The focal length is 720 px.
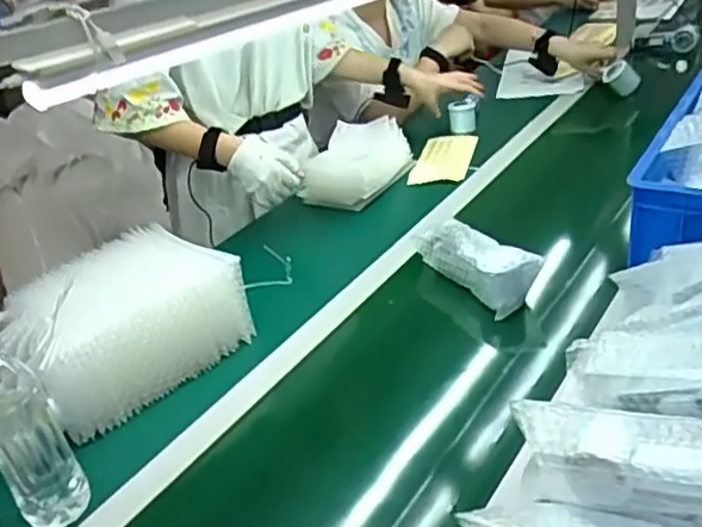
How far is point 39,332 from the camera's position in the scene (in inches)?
32.52

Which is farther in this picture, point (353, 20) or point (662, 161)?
point (353, 20)

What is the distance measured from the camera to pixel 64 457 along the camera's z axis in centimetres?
72.2

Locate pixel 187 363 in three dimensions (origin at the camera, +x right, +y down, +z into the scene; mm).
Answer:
(-204, 124, 895)

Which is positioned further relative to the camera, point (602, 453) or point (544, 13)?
point (544, 13)

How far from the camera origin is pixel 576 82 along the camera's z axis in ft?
5.16

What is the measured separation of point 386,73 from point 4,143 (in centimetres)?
85.5

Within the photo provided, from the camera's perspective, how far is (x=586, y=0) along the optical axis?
2.10 metres

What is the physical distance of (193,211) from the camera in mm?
1253

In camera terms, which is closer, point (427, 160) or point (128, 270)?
point (128, 270)

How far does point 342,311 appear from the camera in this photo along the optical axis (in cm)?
104.6

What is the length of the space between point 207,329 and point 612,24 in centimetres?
146.2

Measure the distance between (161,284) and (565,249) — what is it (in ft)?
3.07

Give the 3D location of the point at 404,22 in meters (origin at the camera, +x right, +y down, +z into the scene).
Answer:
(0.124, -0.557, 1.655)

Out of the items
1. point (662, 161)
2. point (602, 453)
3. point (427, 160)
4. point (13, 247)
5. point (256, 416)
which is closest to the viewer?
point (602, 453)

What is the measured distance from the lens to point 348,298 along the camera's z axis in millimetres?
1056

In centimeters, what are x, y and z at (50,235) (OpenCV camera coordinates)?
(-73.1, -6.8, 175.2)

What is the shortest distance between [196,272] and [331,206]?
0.41 m

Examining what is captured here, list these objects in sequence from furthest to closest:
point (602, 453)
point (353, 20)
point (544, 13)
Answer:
point (544, 13)
point (353, 20)
point (602, 453)

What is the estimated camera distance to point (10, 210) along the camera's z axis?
1.83 m

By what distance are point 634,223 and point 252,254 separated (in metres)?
0.57

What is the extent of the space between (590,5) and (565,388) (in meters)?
1.63

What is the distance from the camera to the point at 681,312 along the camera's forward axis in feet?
2.11
